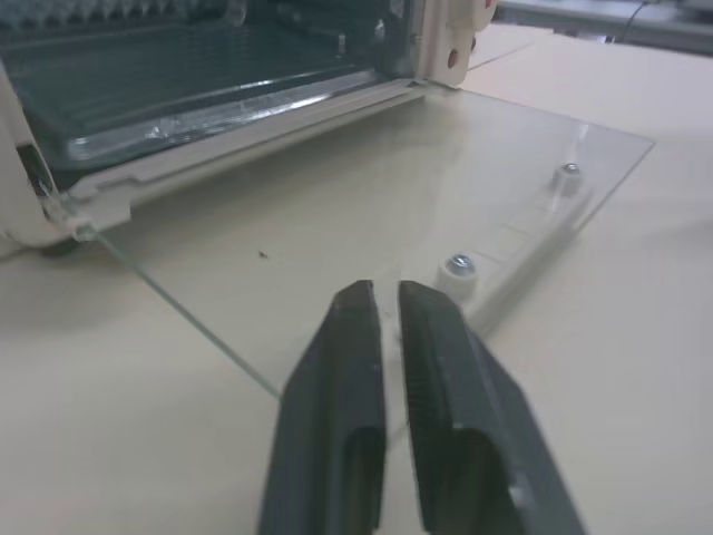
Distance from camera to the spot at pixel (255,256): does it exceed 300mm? No.
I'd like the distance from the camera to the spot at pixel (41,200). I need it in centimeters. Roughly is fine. 16cm.
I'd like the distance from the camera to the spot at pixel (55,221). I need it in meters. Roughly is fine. 0.16m.
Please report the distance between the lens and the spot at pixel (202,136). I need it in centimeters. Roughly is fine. 19cm.
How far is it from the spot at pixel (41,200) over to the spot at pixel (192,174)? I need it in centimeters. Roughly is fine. 5cm.
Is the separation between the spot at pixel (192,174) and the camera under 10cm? No.
